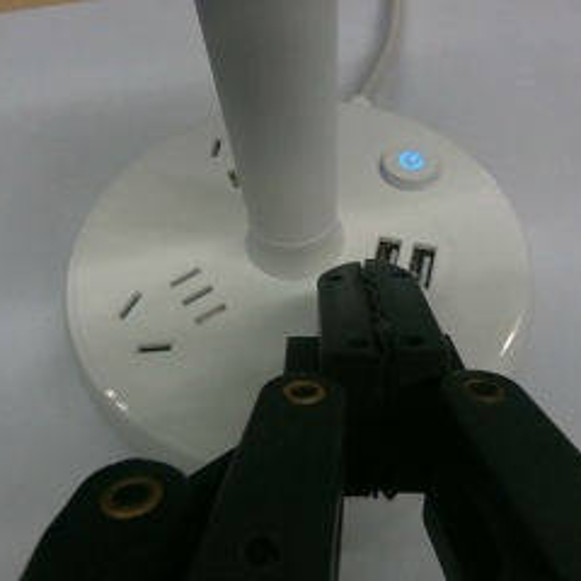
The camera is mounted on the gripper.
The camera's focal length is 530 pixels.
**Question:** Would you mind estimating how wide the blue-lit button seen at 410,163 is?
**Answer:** 1.6 cm

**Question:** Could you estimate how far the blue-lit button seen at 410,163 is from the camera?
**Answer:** 14.4 cm

